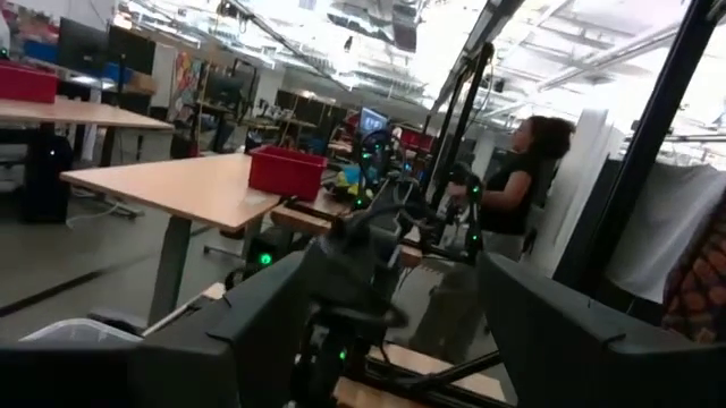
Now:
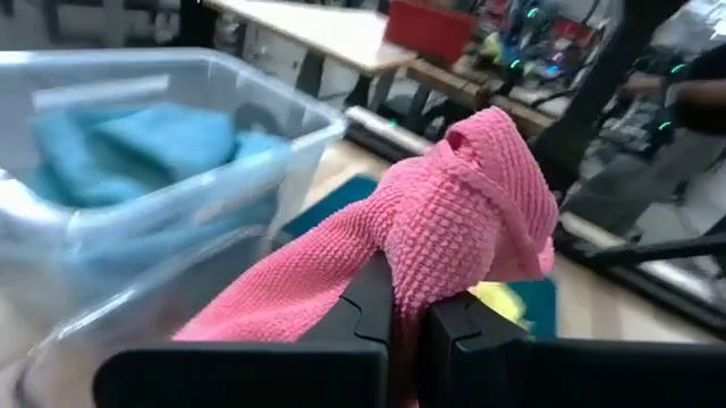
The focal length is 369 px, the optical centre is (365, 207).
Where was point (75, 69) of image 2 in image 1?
out of view
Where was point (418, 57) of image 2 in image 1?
[279, 202]
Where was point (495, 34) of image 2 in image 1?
[345, 168]
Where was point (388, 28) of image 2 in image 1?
[251, 179]
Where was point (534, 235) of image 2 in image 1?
moved
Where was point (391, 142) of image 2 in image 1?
hidden
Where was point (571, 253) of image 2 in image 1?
[396, 388]
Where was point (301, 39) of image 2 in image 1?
[165, 206]
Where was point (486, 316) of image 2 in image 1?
on the gripper
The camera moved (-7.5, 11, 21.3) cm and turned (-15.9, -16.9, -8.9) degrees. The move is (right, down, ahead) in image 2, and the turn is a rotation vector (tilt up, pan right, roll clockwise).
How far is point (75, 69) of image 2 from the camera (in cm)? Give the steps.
Same point in image 1: out of view, so can't triangulate
Depth by eye ≈ 28.2 cm
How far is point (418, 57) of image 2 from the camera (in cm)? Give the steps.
Same point in image 1: (279, 202)
Lens distortion: small
With the camera's turn undone = (279, 202) rotated by (15.9, 16.9, 8.9) degrees = (398, 92)
Disparity in y = 92 − 57 = 35 px
Pixels from centre = 92 − 207 = -115 px
Depth = (focal length × move down − pixels from centre × move ahead) ÷ disparity = (369 × 11 − (-115) × 21.3) ÷ 35 = (4059 − (-2449.5)) ÷ 35 = 6508.5 ÷ 35 = 186.0 cm
